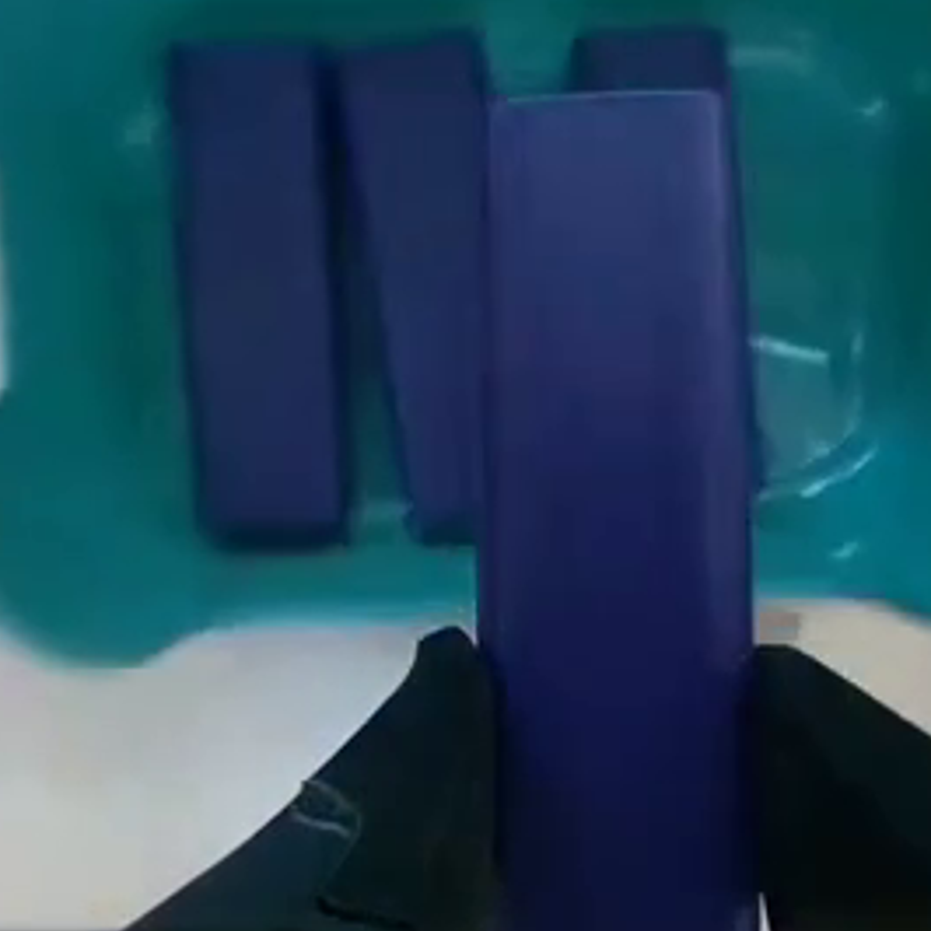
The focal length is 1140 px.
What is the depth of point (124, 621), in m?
0.16
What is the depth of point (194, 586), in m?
0.18
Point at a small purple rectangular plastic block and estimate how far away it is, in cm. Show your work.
Position in the image: (617, 498)
Edge pixels: (483, 525), (745, 521)
Size in pixels = √((745 - 483)² + (525 - 521)²) = 262 px
Actual size ≈ 2.2 cm
Distance from the camera = focal length × actual size / size in pixels = 1140 × 2.2 / 262 = 9.6 cm
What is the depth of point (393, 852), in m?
0.07
